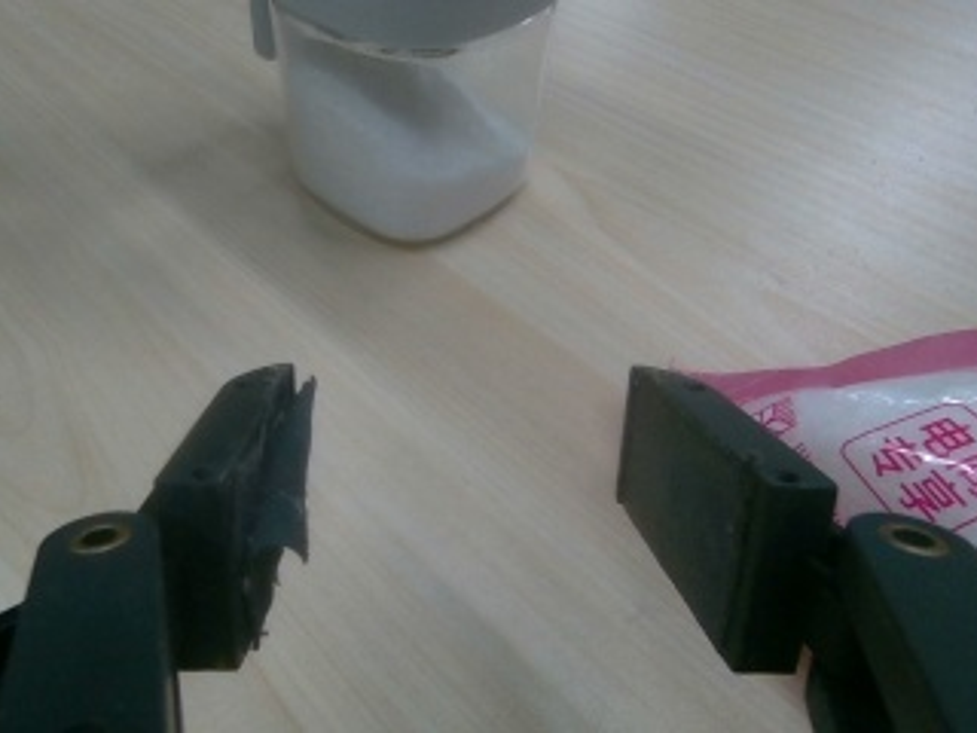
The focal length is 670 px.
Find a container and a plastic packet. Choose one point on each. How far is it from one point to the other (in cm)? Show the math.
Container: at (410, 71), depth ≈ 18.1 cm
Plastic packet: at (914, 419), depth ≈ 13.0 cm
Offset across the image ≈ 13.4 cm
Depth offset = 18.1 - 13.0 = 5.1 cm
Total distance = √(offset across the image² + depth offset²) = √(13.4² + 5.1²) = 14.3 cm
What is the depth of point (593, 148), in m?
0.254
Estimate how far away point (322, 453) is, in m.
0.170
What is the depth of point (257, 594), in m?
0.078
